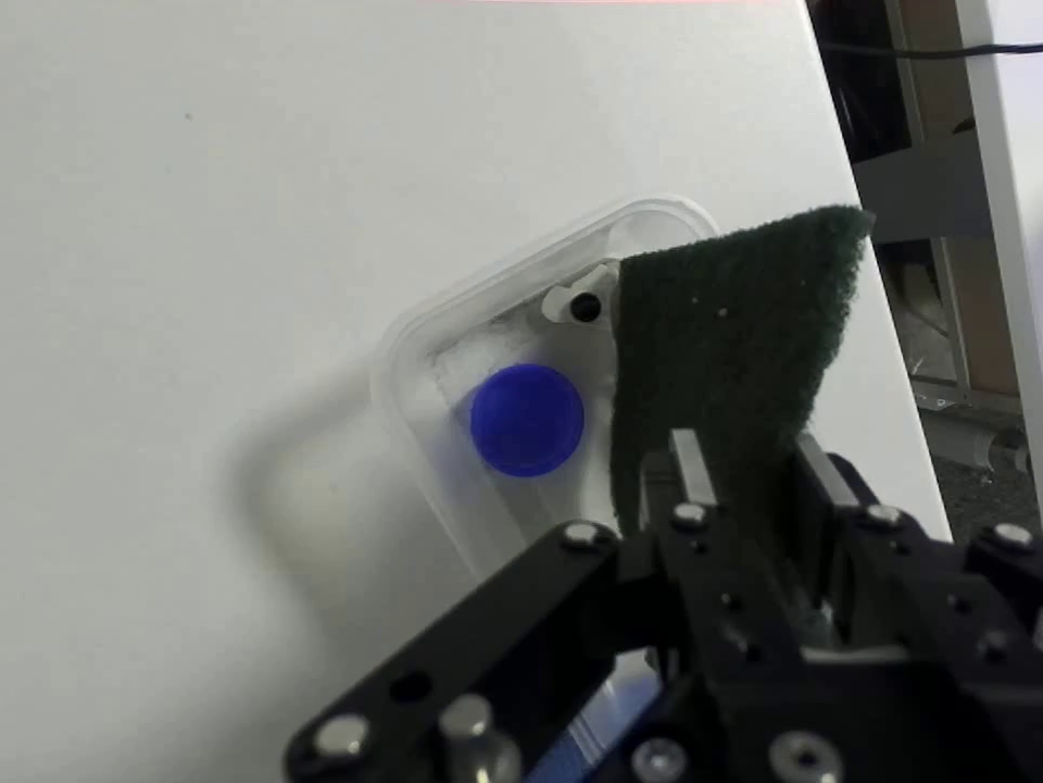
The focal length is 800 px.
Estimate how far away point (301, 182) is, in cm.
25.3
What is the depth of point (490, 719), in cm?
8.8
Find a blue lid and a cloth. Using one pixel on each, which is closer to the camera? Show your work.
Blue lid: pixel (529, 419), depth: about 26.9 cm
Cloth: pixel (727, 325), depth: about 17.0 cm
Compare the depths: 17.0 < 26.9
Answer: cloth
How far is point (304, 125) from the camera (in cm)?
25.2
